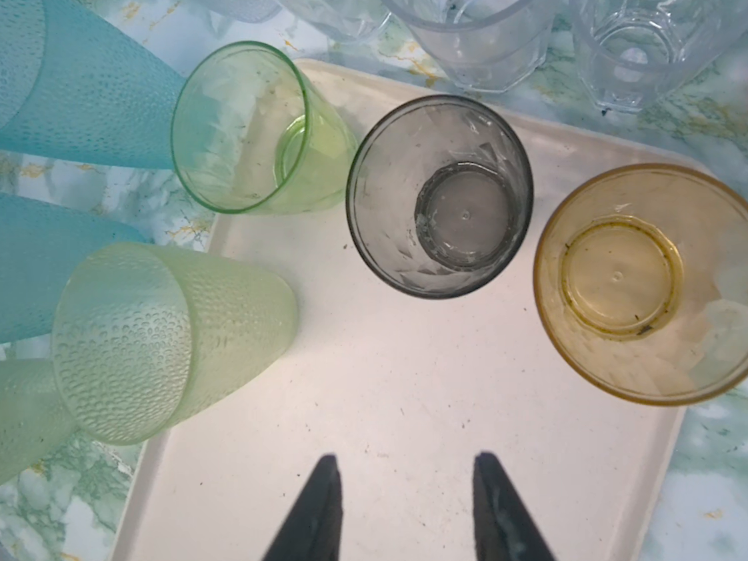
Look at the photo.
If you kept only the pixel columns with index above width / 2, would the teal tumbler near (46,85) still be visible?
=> no
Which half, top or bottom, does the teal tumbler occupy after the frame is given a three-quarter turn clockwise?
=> bottom
